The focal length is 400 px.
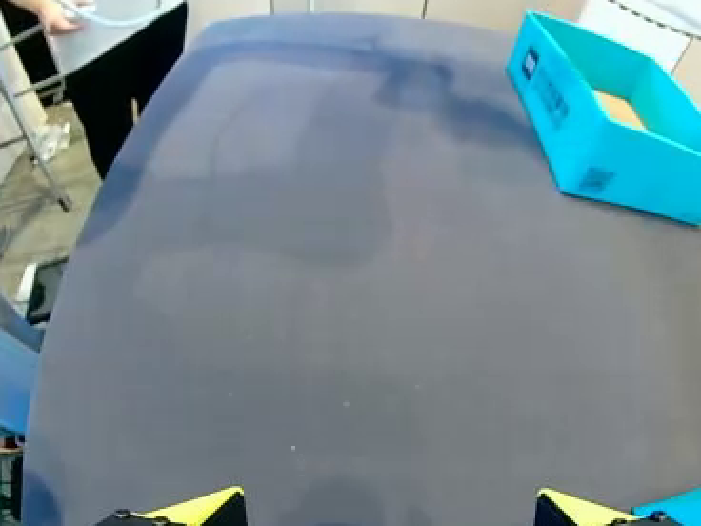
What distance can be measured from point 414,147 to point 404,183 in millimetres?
76

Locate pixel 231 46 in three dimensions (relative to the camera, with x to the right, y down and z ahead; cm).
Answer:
(-25.1, -46.1, 72.7)

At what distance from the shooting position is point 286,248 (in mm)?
429

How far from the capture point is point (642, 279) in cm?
42.4

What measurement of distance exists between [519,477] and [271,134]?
1.695 feet

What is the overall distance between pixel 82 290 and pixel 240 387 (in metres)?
0.25

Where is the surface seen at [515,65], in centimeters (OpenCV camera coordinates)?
(28.7, -38.6, 64.4)

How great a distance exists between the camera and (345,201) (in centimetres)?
46.9

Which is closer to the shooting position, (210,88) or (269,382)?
(269,382)

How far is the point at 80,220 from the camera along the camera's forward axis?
1.50 meters

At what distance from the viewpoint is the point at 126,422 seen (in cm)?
32.1

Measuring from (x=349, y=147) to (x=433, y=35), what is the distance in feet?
1.50

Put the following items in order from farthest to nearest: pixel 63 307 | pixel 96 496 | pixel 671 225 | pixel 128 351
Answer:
pixel 671 225
pixel 63 307
pixel 128 351
pixel 96 496

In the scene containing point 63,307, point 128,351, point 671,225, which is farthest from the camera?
point 671,225

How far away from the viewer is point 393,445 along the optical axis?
1.034ft

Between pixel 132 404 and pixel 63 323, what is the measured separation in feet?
0.50

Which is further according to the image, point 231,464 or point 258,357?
point 258,357

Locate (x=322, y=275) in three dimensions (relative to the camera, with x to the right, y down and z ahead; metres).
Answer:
(-0.028, 0.012, 0.411)

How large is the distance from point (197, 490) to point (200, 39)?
879 millimetres

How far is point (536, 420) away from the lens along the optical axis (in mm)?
326

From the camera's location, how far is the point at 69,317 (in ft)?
1.26

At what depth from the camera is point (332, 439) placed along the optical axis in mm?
318

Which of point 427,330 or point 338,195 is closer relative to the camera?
point 427,330
